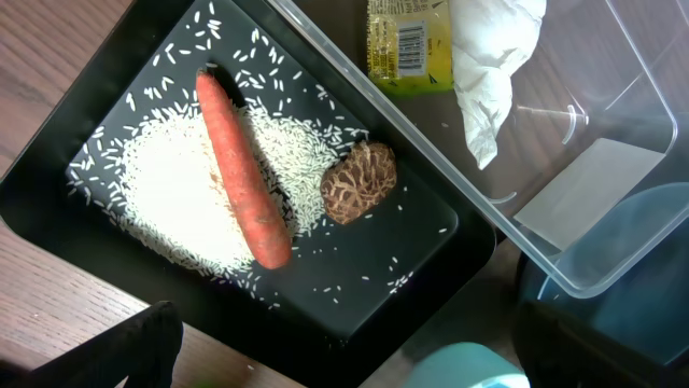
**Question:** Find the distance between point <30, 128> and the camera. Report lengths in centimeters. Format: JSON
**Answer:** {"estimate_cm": 21.5}

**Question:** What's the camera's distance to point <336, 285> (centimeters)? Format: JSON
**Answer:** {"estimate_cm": 29.0}

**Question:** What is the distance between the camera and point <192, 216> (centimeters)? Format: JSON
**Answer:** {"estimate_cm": 24.9}

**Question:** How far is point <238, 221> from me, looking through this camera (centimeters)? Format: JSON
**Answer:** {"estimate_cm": 23.2}

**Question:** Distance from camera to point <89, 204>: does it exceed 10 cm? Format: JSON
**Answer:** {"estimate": true}

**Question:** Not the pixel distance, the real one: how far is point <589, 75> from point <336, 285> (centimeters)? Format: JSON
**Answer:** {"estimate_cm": 26.0}

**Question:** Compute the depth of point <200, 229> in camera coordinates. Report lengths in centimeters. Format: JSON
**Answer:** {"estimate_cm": 25.3}

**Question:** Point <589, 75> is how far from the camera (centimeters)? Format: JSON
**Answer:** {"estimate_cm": 27.0}

